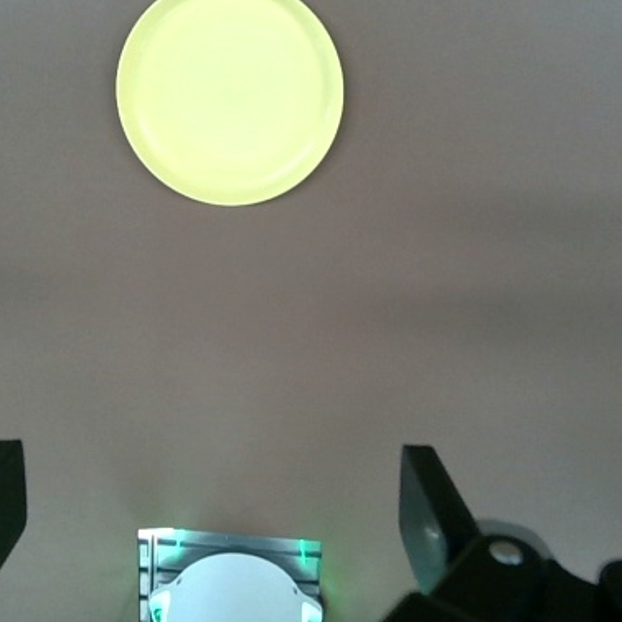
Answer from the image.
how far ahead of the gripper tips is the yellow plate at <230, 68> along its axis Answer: 15.1 in.
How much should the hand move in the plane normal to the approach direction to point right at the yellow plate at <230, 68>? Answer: 0.5 in left / 5.8 in up.
